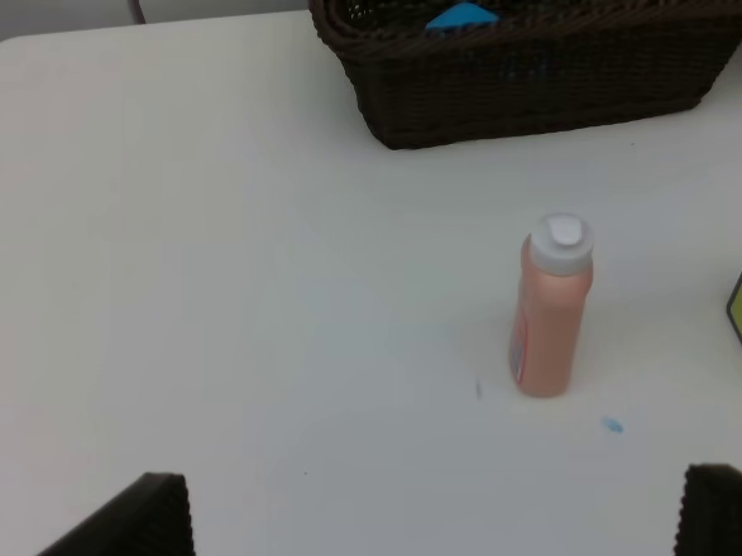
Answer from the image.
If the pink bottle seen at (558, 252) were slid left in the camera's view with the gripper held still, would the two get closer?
Yes.
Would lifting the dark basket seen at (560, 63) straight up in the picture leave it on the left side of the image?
No.
